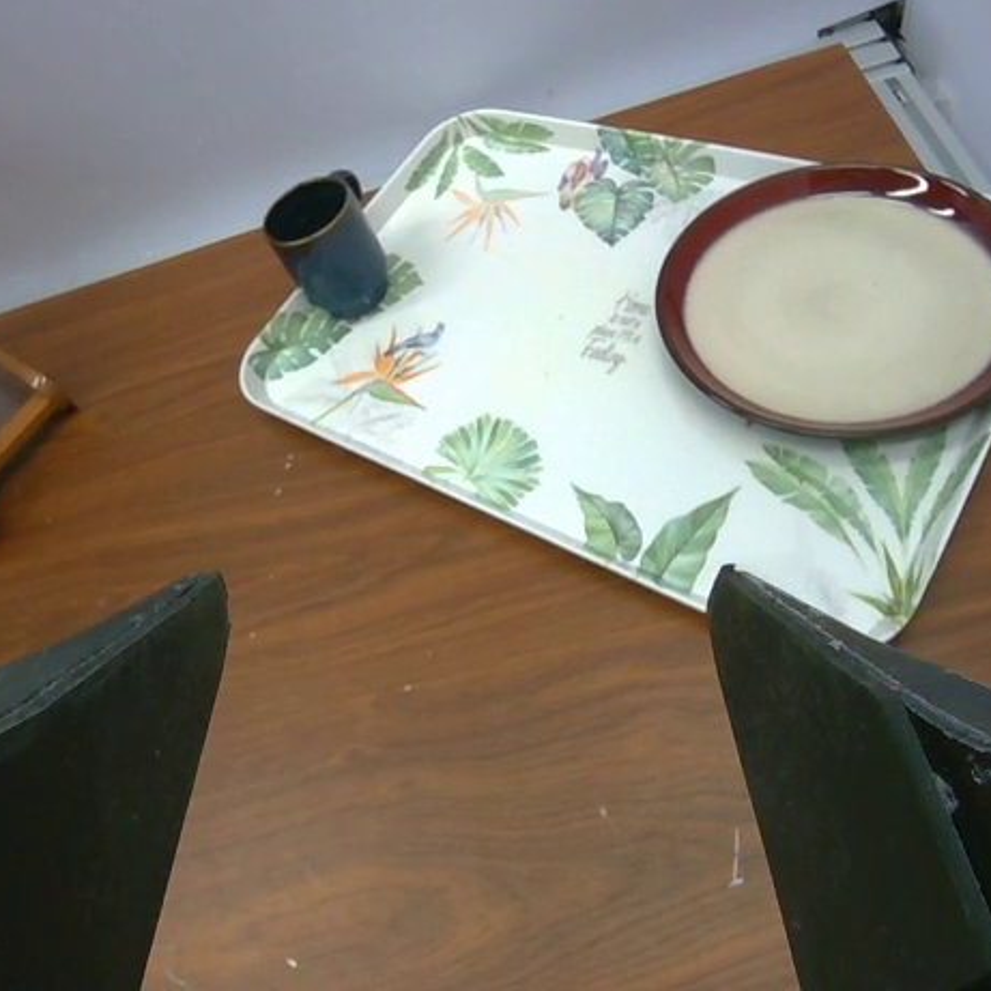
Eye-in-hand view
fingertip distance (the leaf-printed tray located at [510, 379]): 39.2 centimetres
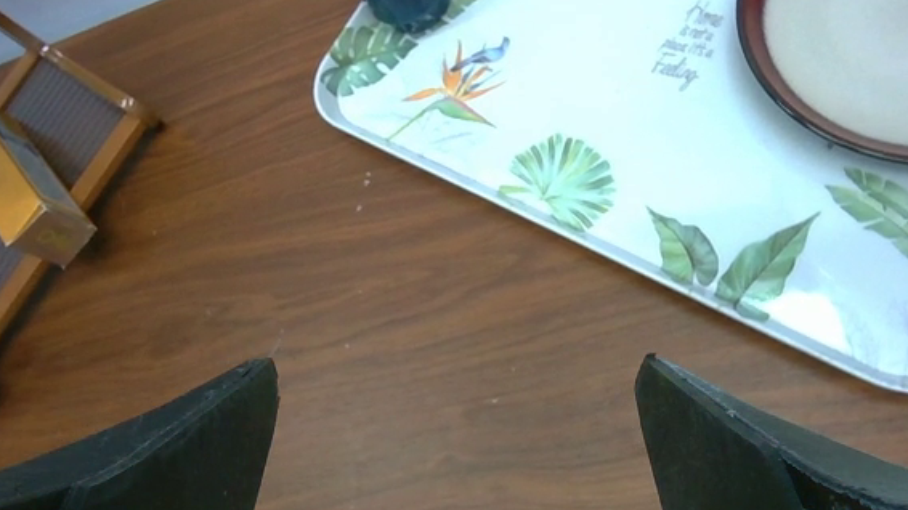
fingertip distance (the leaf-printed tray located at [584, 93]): 30.5 centimetres
